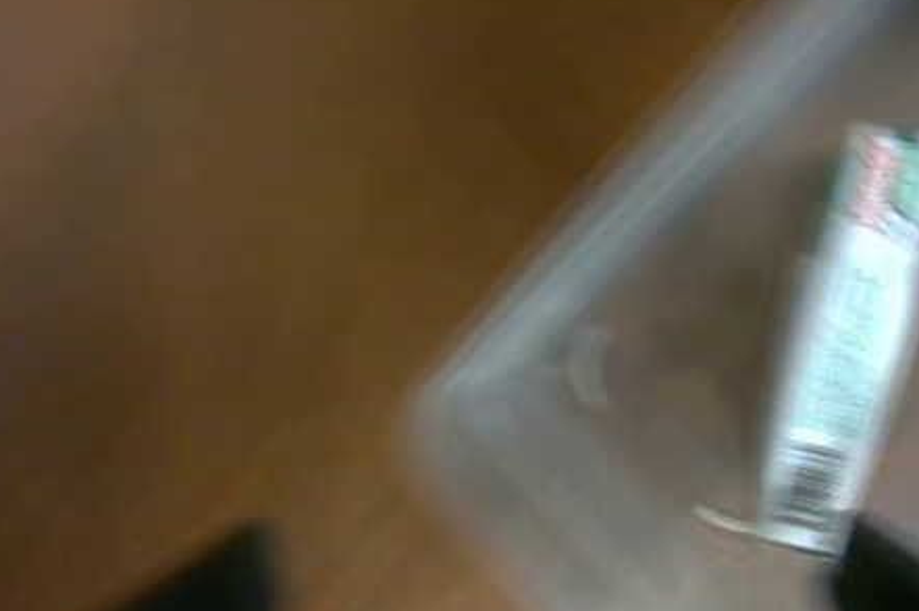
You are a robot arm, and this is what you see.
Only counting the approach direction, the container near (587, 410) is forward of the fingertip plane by 0.148 m.
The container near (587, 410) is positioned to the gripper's right.
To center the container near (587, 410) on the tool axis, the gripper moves 0.011 m to the right and 0.077 m down.
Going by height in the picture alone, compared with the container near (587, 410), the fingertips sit lower.
